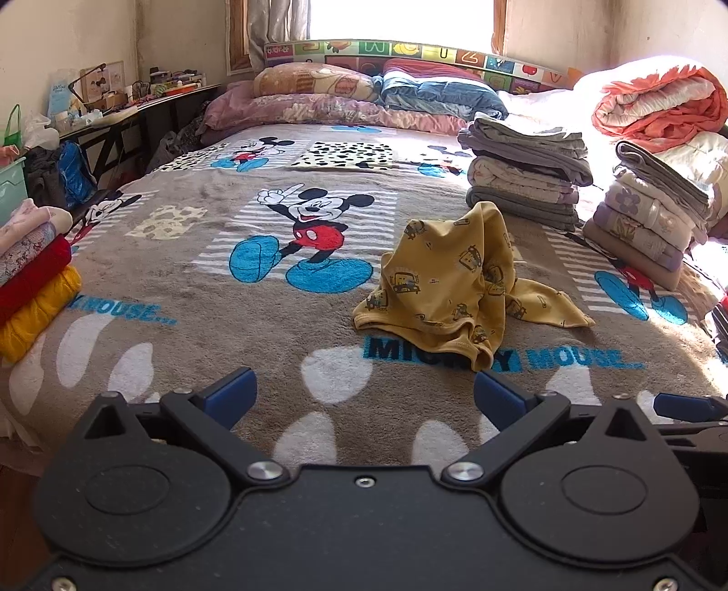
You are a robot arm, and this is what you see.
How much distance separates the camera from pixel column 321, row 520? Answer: approximately 4.7 centimeters
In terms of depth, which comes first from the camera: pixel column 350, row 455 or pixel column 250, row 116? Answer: pixel column 350, row 455
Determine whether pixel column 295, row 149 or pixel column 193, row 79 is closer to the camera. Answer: pixel column 295, row 149
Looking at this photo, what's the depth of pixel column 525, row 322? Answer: approximately 39.0 centimeters
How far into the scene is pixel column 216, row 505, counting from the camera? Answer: approximately 4.7 centimeters
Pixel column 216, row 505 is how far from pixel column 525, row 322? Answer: approximately 41.1 centimeters
